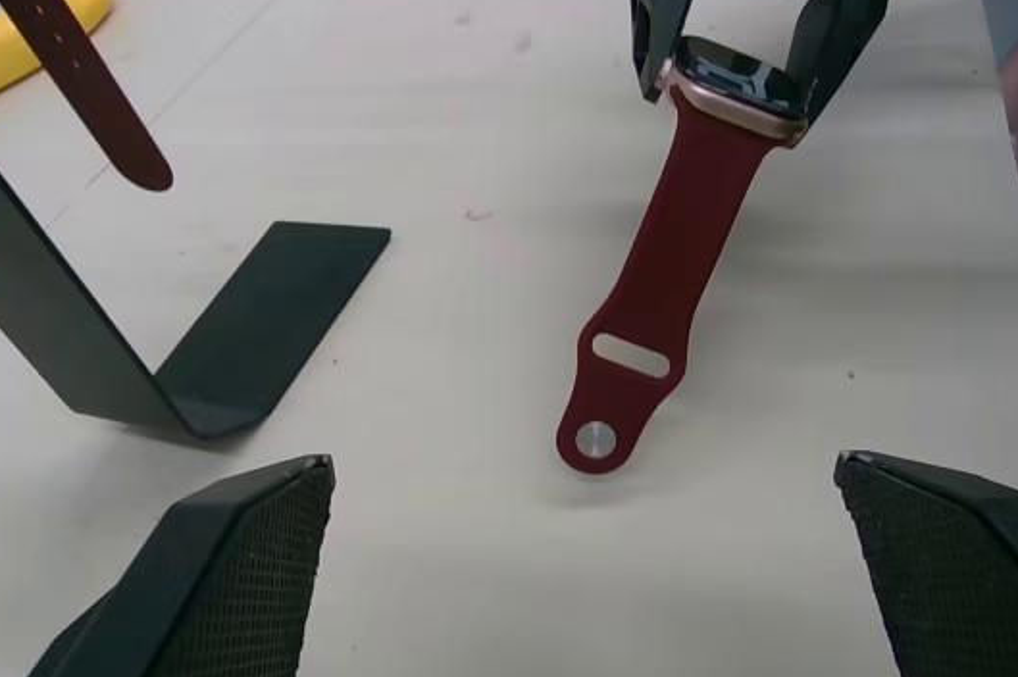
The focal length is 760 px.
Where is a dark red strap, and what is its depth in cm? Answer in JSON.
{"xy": [54, 39], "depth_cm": 18.9}
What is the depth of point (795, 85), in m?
0.177
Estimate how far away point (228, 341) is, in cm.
28.3
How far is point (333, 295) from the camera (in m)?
0.289
